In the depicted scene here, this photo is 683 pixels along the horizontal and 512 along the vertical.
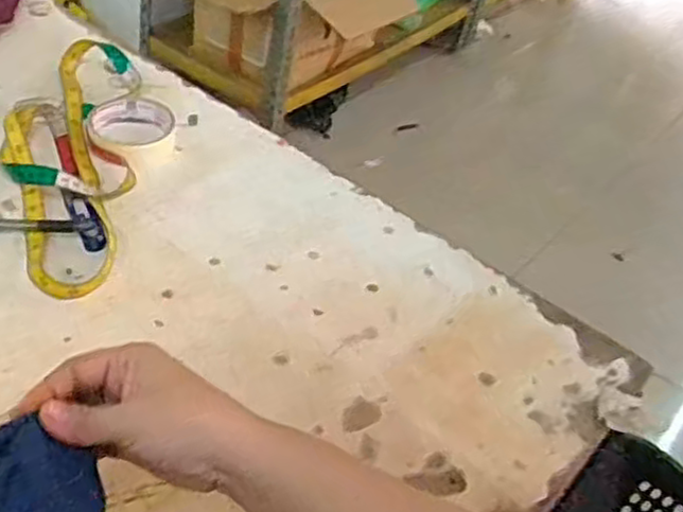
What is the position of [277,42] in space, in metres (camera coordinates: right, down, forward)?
(-0.147, -0.486, 1.738)

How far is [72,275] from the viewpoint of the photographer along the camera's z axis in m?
0.58

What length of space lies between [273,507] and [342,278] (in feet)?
0.87

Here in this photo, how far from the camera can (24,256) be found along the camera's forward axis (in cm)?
57.7

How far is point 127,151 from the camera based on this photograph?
69.0cm

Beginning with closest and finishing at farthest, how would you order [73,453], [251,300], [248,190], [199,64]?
[73,453]
[251,300]
[248,190]
[199,64]

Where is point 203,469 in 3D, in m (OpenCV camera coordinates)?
(-0.069, 0.106, 0.382)

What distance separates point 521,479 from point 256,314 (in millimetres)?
215

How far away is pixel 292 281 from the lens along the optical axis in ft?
2.02

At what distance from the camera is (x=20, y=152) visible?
65.5 cm

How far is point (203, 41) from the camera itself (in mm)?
1891

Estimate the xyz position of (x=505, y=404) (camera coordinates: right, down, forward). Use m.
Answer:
(0.112, 0.103, 0.565)

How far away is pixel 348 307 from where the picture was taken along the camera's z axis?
0.60m

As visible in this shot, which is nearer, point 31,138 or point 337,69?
point 31,138

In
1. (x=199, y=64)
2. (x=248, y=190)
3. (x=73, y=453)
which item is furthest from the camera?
(x=199, y=64)

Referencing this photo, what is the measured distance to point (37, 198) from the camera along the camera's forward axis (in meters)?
0.63

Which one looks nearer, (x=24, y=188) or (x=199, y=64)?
(x=24, y=188)

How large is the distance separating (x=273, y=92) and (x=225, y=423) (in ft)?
4.93

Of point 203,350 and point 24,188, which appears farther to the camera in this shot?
point 24,188

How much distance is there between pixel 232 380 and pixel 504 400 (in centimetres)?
19.2

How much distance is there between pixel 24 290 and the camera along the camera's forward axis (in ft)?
1.82

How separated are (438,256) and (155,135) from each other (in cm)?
28.8

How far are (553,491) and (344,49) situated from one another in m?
1.54
